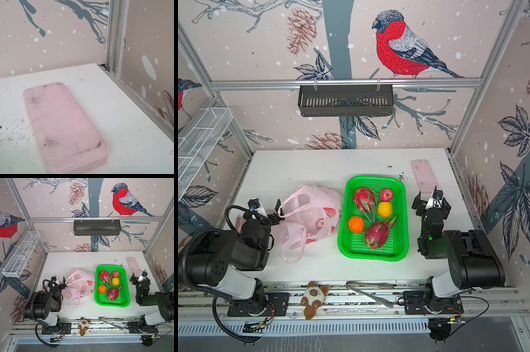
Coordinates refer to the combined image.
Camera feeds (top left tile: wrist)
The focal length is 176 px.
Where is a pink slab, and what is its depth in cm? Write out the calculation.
Location: (64, 132)
Edge pixels: (35, 139), (90, 120)
Span in pixels = √((90 − 35)² + (139 − 120)²) = 58 px
True span ≈ 8.8 cm
Distance from the camera = focal length × true span ÷ span in pixels = 176 × 8.8 ÷ 58 = 26.7 cm
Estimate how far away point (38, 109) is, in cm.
30.0
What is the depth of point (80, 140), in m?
0.245
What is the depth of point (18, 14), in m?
0.421
